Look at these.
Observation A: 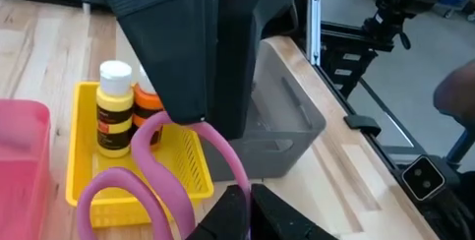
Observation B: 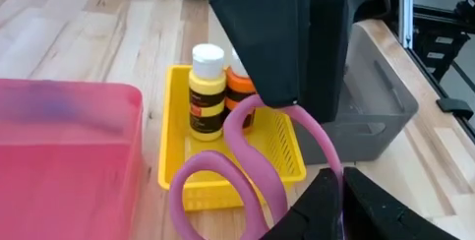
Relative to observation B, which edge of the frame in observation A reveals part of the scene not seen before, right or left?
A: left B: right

B

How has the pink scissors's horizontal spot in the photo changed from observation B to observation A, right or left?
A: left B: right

A

